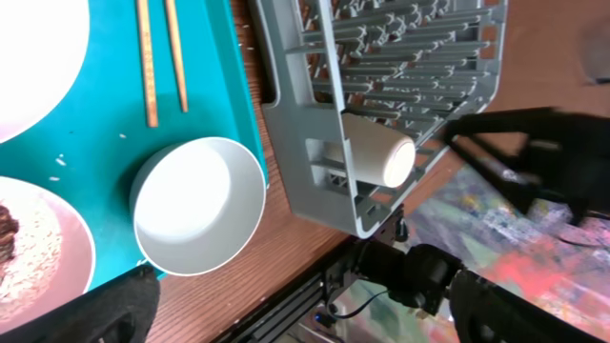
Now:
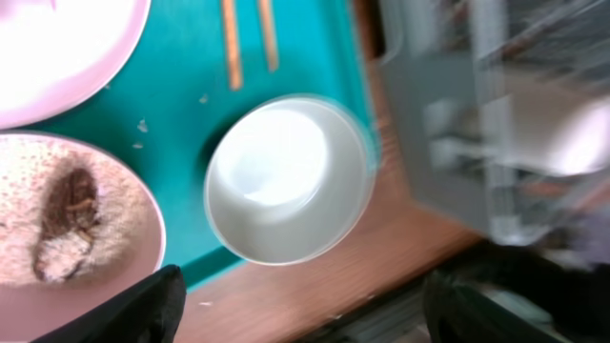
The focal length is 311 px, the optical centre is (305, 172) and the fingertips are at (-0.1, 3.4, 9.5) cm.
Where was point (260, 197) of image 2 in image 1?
[175, 220]
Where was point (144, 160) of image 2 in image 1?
[64, 190]
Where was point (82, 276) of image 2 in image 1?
out of view
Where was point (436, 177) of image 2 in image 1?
[315, 192]
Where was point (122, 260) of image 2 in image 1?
[33, 293]
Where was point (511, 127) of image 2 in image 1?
[360, 155]
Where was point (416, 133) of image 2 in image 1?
[299, 160]
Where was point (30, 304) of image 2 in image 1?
out of view
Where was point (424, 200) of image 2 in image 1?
[306, 211]
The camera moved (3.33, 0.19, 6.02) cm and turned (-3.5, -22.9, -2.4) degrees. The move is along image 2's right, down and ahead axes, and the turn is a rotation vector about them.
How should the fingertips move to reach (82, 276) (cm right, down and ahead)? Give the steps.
In image 1: out of view, so can't triangulate
Depth ≈ 19.8 cm
Right of the camera ≈ -14.4 cm
Down from the camera ≈ 6.7 cm
From the fingertips = (right, down, depth) - fingertips = (-14.4, 6.7, 19.8) - (-0.1, 3.4, 9.5) = (-14.3, 3.3, 10.3) cm
Is that point where the fingertips would close? no
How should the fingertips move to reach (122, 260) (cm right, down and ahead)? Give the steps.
In image 1: (33, 293)
Lens distortion: small
Without the rotation = (33, 293) rotated by (3.5, 22.9, 2.4) degrees = (202, 242)
Shift in x = 202 - 122 = 80 px
Pixels from centre = 202 - 305 = -103 px
Depth = (focal length · move right - pixels from centre · move ahead) / shift = (311 · 3.33 - (-103) · 6.02) / 80 = (1035.63 - (-620.06)) / 80 = 1655.69 / 80 = 20.7 cm
Right of the camera ≈ -12.3 cm
Down from the camera ≈ 5.9 cm
From the fingertips = (right, down, depth) - fingertips = (-12.3, 5.9, 20.7) - (-0.1, 3.4, 9.5) = (-12.2, 2.5, 11.2) cm
Is that point where the fingertips would close? no
